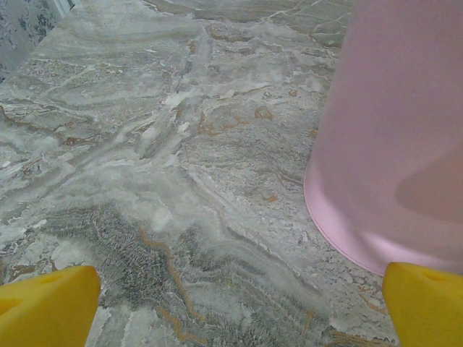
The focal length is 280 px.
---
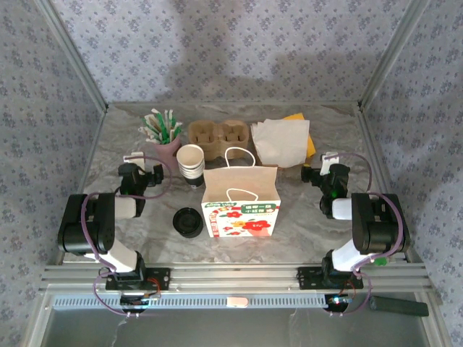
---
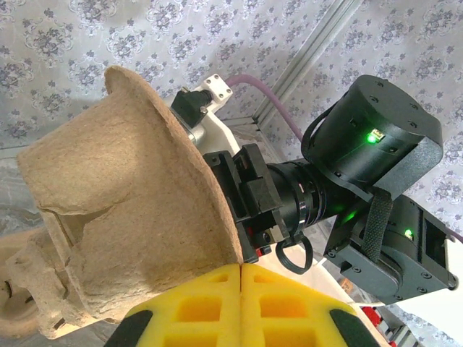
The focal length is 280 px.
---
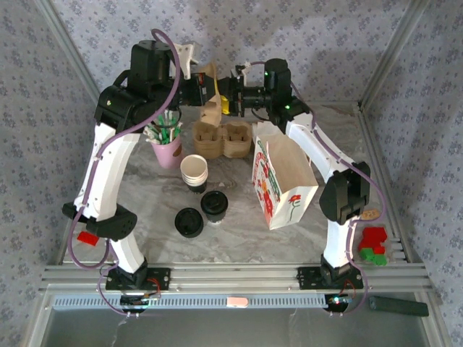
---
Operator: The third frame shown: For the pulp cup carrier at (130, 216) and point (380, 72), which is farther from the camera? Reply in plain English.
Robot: Looking at the pulp cup carrier at (130, 216) and point (380, 72), the one further back is point (380, 72).
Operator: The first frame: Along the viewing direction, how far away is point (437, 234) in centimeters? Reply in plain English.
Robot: The distance between the lens and point (437, 234) is 10.4 centimeters.
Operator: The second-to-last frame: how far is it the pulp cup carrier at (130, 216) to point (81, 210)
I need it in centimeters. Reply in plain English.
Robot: Straight-line distance, the pulp cup carrier at (130, 216) to point (81, 210): 1.7 centimeters.
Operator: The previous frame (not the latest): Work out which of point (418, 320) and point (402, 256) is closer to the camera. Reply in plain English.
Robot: Of point (418, 320) and point (402, 256), nearest the camera position is point (402, 256).
